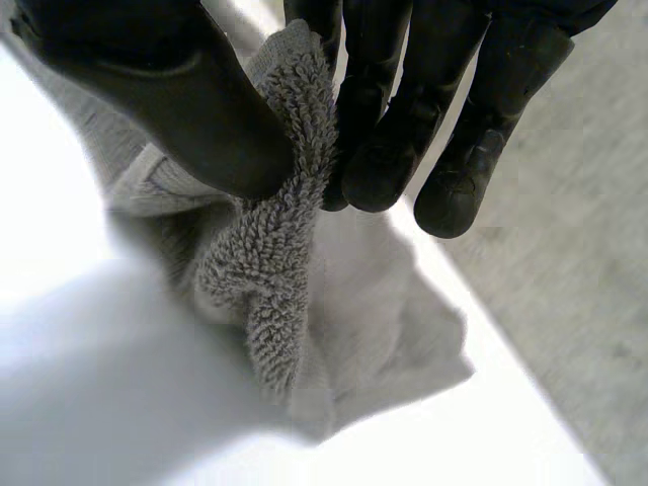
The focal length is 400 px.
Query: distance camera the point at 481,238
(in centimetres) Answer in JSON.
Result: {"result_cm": 55.4}
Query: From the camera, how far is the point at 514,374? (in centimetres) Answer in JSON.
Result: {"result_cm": 48.4}
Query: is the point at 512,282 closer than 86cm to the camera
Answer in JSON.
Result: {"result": true}
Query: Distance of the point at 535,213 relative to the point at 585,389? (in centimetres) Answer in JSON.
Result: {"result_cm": 22.6}
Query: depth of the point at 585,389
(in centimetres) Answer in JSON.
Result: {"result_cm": 48.7}
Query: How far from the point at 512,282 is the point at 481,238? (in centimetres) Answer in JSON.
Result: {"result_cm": 7.2}
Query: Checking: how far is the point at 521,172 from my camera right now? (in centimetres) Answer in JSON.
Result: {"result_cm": 52.5}
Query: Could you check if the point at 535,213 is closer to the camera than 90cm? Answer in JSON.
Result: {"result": true}
